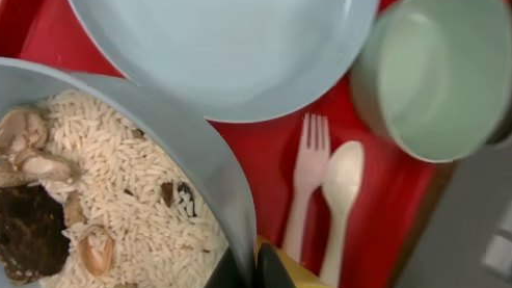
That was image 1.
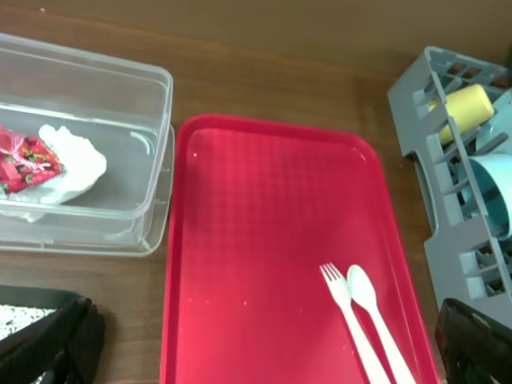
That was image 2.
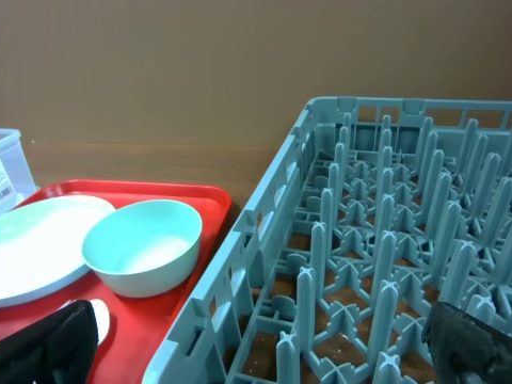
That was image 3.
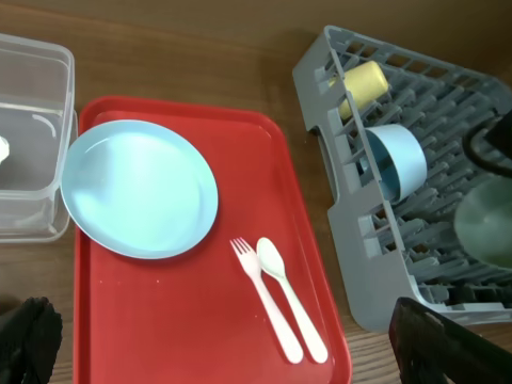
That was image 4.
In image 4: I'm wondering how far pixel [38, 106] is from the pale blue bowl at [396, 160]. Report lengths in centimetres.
It's about 45.9cm.

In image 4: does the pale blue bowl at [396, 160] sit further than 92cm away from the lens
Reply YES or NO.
NO

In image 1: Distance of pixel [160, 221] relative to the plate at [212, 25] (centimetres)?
About 12.2cm, straight-line.

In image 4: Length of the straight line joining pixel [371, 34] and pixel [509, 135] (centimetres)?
Straight line: 53.6cm.

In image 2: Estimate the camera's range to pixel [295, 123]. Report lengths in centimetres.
54.3cm from the camera.

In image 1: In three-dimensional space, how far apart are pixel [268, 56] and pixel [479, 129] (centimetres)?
My estimate is 16.0cm.

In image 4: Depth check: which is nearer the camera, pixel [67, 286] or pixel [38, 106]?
Pixel [67, 286].

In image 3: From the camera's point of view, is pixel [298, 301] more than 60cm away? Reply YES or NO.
NO

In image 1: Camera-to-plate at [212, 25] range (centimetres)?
It's 20.1cm away.

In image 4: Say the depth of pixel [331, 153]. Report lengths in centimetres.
Around 54.8cm.

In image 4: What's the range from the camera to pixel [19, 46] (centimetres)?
33.7cm, roughly.

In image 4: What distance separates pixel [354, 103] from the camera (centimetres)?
Depth: 51.8cm.

